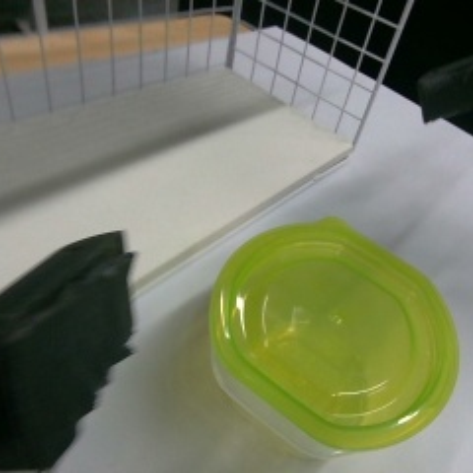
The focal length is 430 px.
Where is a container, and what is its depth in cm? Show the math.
Pixel: (332, 334)
Endpoints: (227, 264), (435, 417)
Apparent size = sqrt((435 - 227)^2 + (417 - 264)^2) = 258 px
Actual size: about 10.1 cm
Depth = focal length * actual size / apparent size = 430 * 10.1 / 258 = 16.8 cm
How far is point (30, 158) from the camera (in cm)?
26.5
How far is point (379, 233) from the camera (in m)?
0.322
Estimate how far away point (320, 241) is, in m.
0.210
